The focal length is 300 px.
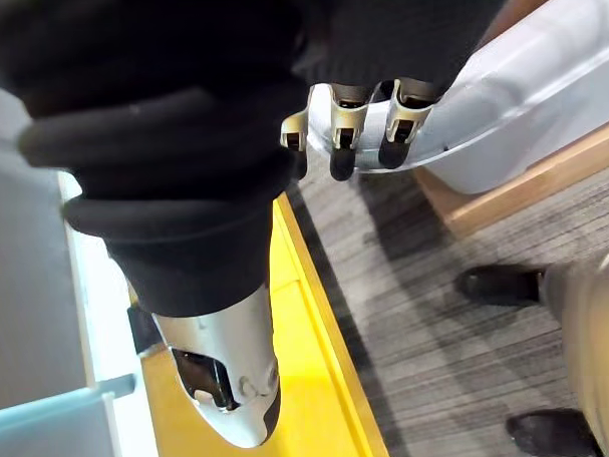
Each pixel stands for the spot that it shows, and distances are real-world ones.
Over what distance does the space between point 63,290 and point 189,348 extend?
1080 mm

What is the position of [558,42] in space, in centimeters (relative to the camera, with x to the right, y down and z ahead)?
(9.0, -6.6, 11.2)

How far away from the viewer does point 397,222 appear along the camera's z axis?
647mm

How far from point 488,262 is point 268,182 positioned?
1.972 ft

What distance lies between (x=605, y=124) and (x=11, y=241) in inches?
49.74

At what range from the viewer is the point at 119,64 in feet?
0.141

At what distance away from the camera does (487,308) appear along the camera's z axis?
21.47 inches

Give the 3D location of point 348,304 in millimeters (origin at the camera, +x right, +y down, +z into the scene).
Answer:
(97, 168, 670)

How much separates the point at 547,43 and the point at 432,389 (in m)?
0.602

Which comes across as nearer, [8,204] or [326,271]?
[326,271]

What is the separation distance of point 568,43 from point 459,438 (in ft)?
2.091

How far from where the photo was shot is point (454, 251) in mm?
584

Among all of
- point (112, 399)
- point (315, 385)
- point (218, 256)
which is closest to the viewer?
point (218, 256)

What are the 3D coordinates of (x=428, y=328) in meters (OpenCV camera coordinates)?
(0.239, 0.192, 0.584)

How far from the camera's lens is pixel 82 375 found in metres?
0.810

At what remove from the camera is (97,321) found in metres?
0.919

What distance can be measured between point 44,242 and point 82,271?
135 mm

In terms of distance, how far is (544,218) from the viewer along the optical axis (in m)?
0.524

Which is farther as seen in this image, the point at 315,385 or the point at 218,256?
the point at 315,385

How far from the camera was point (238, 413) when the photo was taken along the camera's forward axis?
7.9 cm

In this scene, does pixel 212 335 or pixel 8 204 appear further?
pixel 8 204

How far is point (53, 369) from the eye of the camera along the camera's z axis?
757 millimetres

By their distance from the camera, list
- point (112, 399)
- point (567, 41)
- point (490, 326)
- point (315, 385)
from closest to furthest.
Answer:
point (567, 41)
point (315, 385)
point (490, 326)
point (112, 399)
